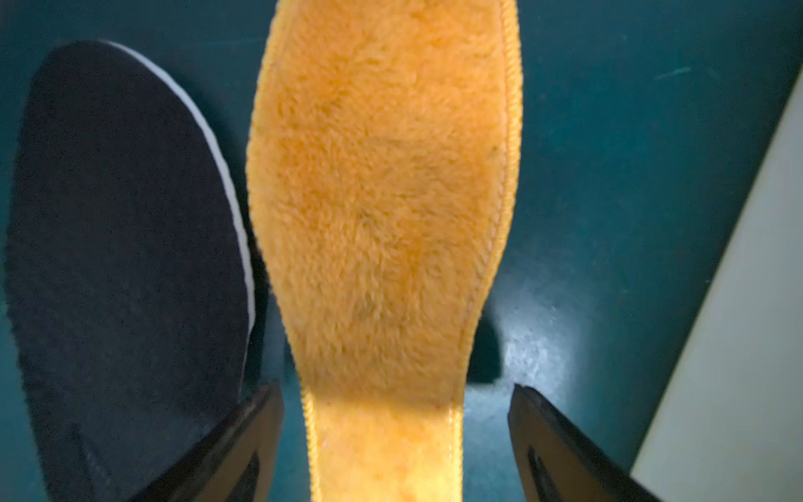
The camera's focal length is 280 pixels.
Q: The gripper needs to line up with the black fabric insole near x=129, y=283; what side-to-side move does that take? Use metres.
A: 0.090 to the left
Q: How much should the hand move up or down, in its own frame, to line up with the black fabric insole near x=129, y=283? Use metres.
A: 0.035 up
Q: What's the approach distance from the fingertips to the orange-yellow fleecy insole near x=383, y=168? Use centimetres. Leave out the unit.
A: 1.7
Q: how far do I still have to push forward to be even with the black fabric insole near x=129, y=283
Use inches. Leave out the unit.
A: 0.6
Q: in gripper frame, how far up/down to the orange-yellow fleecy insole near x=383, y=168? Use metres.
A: 0.070 up
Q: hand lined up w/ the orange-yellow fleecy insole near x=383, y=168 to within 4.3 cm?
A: No.
